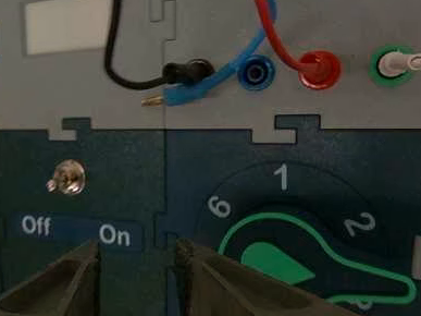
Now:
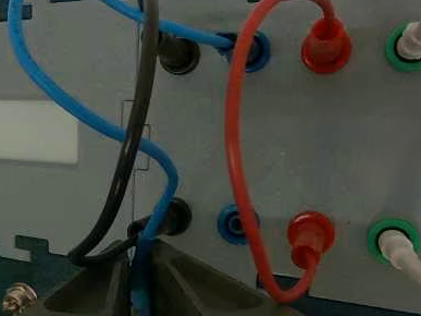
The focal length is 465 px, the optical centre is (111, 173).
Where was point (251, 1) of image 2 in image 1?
out of view
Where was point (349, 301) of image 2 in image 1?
[355, 131]
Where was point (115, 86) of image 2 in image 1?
out of view
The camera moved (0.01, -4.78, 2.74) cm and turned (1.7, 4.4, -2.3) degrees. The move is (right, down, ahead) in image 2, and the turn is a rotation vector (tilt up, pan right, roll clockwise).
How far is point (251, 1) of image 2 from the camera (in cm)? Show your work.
Match in image 1: out of view, so can't triangulate
Depth by eye ≈ 15.1 cm
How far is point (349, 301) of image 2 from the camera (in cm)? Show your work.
Match in image 1: (355, 131)
Lens distortion: small
With the camera's turn undone = (355, 131) rotated by (-1.7, -4.4, 2.3) degrees = (312, 155)
Disparity in y = 155 - 301 = -146 px
Pixels from centre = 155 - 173 = -18 px
Depth = (focal length · move down - pixels from centre · move ahead) / disparity = (465 · (-4.78) - (-18) · 2.74) / (-146) = (-2222.7 - (-49.32)) / (-146) = -2173.38 / (-146) = 14.9 cm
